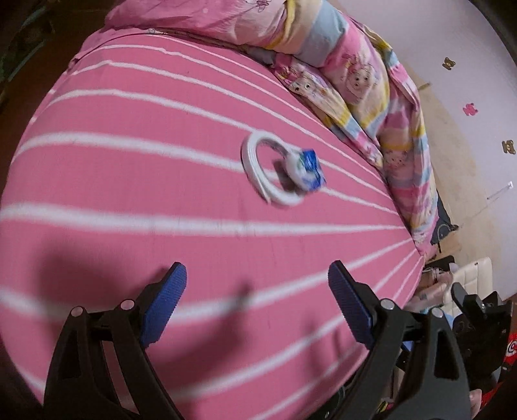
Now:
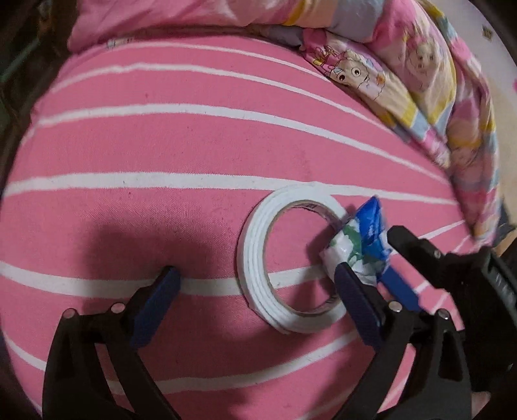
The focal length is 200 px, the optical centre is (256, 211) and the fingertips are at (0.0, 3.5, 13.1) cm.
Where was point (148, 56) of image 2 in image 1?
[182, 49]
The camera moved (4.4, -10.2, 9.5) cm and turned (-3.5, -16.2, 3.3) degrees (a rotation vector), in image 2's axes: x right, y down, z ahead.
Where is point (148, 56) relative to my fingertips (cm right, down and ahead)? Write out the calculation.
Same point in image 1: (182, 49)
Lens distortion: noticeable, but triangulation still works here
Without the rotation = (182, 49) rotated by (3.5, 16.2, -3.3) degrees = (230, 43)
Disparity in x = 230 − 148 = 82 px
Pixels from centre = 230 − 256 = -26 px
Depth = (focal length × move right − pixels from centre × move ahead) ÷ disparity = (200 × 4.4 − (-26) × 9.5) ÷ 82 = (880 − (-247)) ÷ 82 = 1127 ÷ 82 = 13.7 cm
Right of the camera ≈ -11.3 cm
Down from the camera ≈ -16.1 cm
Offset = (right, down, depth) − fingertips = (-11.3, -16.1, 13.7) − (0.0, 3.5, 13.1) = (-11.3, -19.6, 0.6) cm
Would the fingertips close on that exact spot? no
